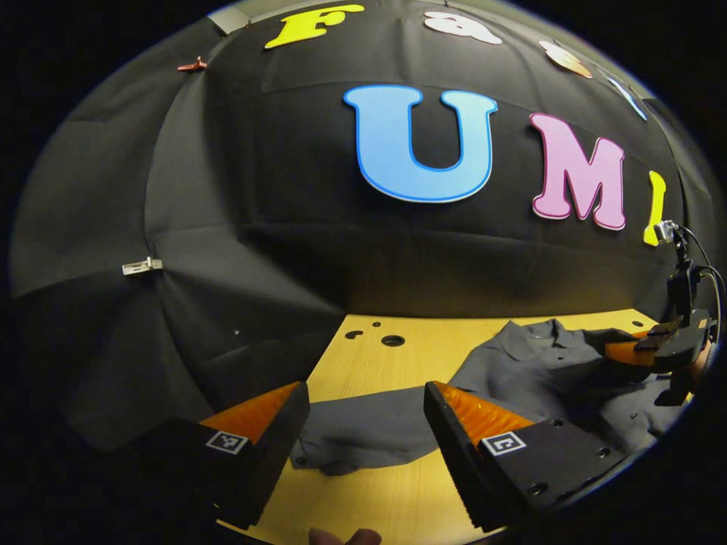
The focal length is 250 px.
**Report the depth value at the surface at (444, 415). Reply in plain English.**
Looks like 9.4 cm.

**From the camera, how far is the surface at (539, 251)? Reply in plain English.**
47.9 cm.

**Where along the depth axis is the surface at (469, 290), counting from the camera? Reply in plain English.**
Roughly 56.6 cm from the viewpoint.

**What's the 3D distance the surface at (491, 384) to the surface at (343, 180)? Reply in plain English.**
Close to 52.7 cm.

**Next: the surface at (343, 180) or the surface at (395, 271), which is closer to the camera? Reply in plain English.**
The surface at (343, 180), by the look of it.

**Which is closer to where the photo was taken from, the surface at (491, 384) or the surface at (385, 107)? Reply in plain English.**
Closer: the surface at (491, 384)

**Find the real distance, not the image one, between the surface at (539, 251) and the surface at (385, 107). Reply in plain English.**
Approximately 51.7 cm.

